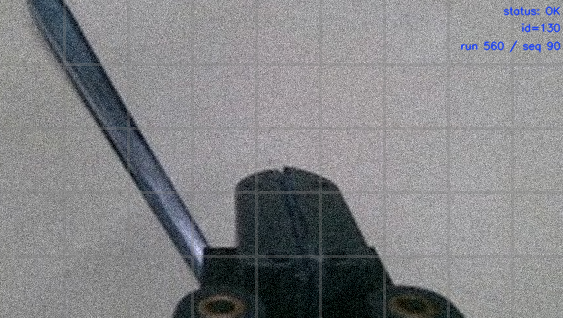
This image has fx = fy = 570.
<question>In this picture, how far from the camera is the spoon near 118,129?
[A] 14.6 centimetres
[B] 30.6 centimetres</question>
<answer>[A] 14.6 centimetres</answer>
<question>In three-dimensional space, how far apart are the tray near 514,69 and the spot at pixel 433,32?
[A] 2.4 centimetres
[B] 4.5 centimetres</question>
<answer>[A] 2.4 centimetres</answer>
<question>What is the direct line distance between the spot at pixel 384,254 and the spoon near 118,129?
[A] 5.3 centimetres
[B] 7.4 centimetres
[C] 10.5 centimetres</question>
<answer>[B] 7.4 centimetres</answer>
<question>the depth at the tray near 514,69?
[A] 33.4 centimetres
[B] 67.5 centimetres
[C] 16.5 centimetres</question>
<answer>[C] 16.5 centimetres</answer>
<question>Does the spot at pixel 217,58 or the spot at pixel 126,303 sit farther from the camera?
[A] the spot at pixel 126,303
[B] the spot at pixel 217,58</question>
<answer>[B] the spot at pixel 217,58</answer>
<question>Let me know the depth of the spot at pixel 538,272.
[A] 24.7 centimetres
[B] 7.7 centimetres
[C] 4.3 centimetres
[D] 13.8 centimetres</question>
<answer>[D] 13.8 centimetres</answer>
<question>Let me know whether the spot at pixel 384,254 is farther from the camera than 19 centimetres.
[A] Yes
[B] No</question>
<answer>[B] No</answer>
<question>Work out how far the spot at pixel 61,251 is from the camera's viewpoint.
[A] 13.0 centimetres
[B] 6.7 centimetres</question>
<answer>[A] 13.0 centimetres</answer>
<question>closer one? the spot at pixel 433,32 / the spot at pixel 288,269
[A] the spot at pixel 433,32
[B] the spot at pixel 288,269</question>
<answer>[B] the spot at pixel 288,269</answer>
